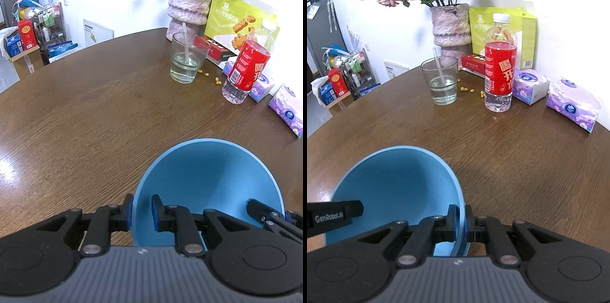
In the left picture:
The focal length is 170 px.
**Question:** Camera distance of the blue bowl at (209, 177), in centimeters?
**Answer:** Roughly 20 cm.

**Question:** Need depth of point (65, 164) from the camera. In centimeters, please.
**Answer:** Roughly 27 cm.

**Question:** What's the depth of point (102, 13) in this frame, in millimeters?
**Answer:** Roughly 828 mm.

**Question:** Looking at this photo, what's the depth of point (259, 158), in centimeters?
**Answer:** Roughly 32 cm.

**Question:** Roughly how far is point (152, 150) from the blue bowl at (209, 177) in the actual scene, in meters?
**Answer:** Roughly 0.13 m.

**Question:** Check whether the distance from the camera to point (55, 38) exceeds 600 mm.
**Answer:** Yes.

